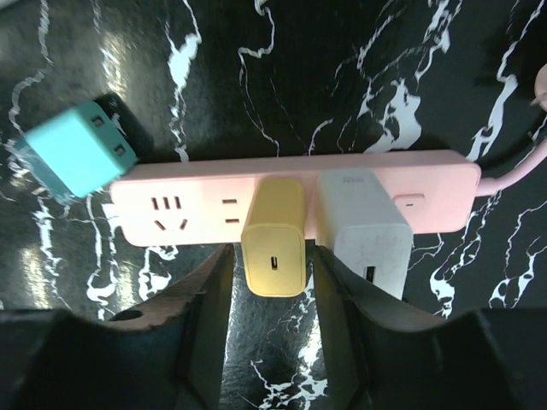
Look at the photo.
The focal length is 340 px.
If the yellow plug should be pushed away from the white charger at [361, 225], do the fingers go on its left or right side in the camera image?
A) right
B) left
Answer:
A)
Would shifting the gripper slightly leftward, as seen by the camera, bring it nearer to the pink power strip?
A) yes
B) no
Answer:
A)
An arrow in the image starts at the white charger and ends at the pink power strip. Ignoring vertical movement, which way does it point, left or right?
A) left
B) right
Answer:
A)
